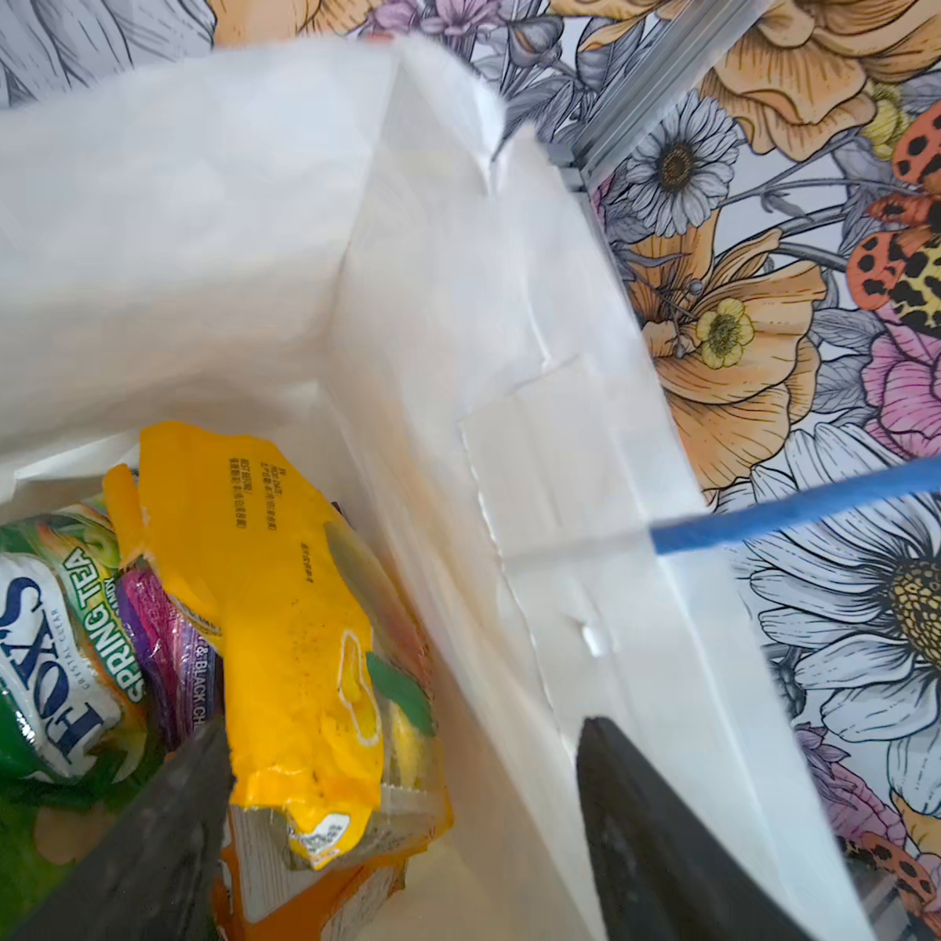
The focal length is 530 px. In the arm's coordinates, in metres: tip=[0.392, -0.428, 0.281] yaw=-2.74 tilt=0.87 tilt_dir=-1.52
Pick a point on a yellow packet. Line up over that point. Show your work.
Yellow packet: pixel (295, 620)
Going straight down, the gripper lands at: (313, 718)
Offset right in the picture ≈ -0.005 m
Offset up in the picture ≈ 0.026 m
Picture right, in the arm's axes = (cos(yaw), sin(yaw)) = (cos(-2.74), sin(-2.74)) = (-0.920, -0.391)
Picture up, in the arm's axes = (-sin(yaw), cos(yaw)) = (0.391, -0.920)
Move = offset right · picture right + offset up · picture up = -0.005 · (-0.920, -0.391) + 0.026 · (0.391, -0.920) = (0.015, -0.022) m
Goal = tip + move = (0.392, -0.428) + (0.015, -0.022) = (0.407, -0.450) m
Length of the move = √(0.015² + (-0.022)²) = 0.027 m
Already lined up (within 0.02 m)? 0.027 ≥ 0.02, so no
